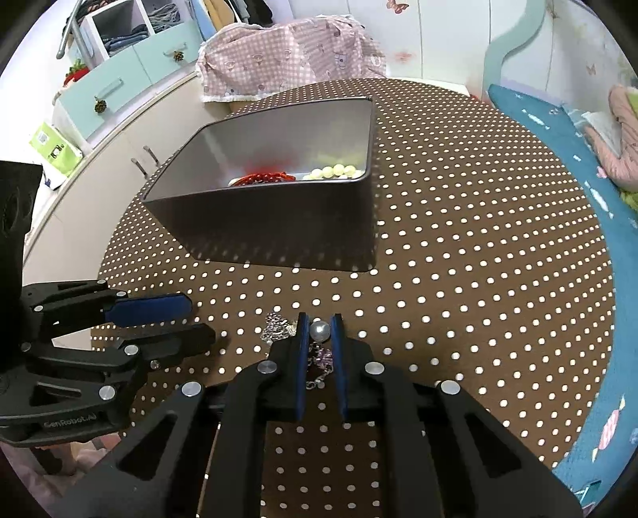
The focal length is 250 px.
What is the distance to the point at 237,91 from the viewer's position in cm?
84.2

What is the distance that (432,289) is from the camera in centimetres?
12.9

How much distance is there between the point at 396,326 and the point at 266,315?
0.075 metres

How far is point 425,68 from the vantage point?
3.262ft

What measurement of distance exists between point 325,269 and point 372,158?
0.076 m

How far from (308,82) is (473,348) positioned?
880 mm

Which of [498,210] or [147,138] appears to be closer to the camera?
[498,210]

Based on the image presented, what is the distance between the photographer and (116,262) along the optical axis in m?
0.211

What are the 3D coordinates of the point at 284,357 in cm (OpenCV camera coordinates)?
(-1.3, 3.6, 8.6)

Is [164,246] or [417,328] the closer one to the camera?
[417,328]

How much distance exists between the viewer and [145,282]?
7.14 inches

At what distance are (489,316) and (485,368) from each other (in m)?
0.030

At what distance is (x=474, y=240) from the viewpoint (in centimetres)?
13.9

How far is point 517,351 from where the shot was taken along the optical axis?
3.77 inches

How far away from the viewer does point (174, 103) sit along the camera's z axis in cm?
71.5

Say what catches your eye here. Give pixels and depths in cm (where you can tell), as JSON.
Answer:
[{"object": "brown dotted table", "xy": [458, 259], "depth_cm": 13.5}, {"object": "pearl", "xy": [319, 330], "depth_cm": 12.7}, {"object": "teal sheet", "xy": [577, 159]}, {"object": "metal tin", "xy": [278, 222], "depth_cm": 12.1}, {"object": "pink checked cloth", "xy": [290, 55], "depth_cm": 63.1}]

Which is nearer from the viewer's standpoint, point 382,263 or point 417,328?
point 417,328

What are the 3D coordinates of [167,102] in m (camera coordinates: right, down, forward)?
(-0.594, -0.621, 0.687)
